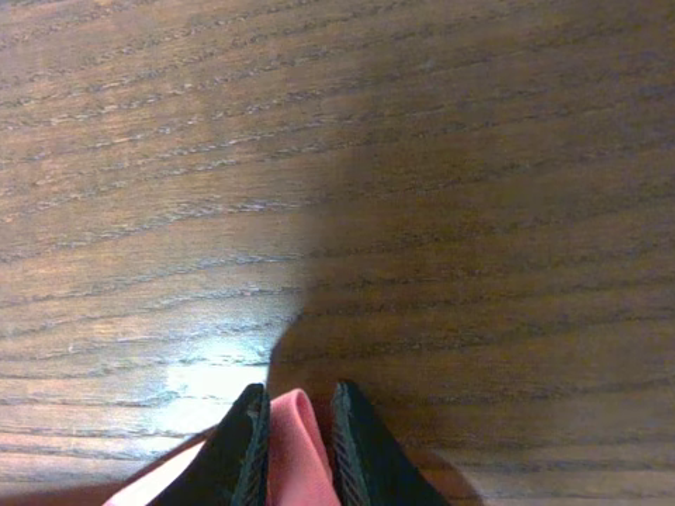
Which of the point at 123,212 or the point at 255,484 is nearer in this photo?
the point at 255,484

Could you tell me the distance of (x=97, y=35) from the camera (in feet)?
0.31

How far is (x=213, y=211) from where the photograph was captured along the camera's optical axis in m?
0.10

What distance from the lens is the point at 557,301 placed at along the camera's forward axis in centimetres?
8.9

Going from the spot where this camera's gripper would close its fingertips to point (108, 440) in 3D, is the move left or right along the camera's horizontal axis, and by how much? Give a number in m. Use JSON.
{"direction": "left", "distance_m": 0.048}

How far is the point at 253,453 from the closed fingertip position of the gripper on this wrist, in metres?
0.03

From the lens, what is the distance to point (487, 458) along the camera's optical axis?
0.312 ft

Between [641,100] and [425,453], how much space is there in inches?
3.05

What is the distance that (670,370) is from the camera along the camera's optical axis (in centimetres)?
8.8

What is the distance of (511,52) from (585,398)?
6.6 cm

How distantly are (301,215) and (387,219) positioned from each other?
1.7cm

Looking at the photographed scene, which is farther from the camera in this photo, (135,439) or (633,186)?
(135,439)

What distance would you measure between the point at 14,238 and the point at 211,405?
63 mm

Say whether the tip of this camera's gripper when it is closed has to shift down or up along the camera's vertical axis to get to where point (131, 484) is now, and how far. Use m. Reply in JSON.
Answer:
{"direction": "down", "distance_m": 0.023}

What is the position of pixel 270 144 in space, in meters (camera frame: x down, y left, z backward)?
(-0.022, 0.014, -0.092)

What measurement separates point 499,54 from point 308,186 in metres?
0.04

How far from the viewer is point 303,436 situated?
9.4 cm

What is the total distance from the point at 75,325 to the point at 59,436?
31 mm

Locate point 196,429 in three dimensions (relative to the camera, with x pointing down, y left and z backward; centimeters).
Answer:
(4.1, 3.3, -10.4)

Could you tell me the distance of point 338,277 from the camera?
0.309 feet

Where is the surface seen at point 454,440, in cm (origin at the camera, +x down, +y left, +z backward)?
(3.8, -2.4, -9.6)

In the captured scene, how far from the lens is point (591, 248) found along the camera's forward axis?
0.09 meters

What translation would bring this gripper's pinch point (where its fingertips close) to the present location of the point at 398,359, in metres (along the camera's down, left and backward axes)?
(-0.013, -0.021, 0.000)

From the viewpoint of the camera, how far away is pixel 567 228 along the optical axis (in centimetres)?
8.7
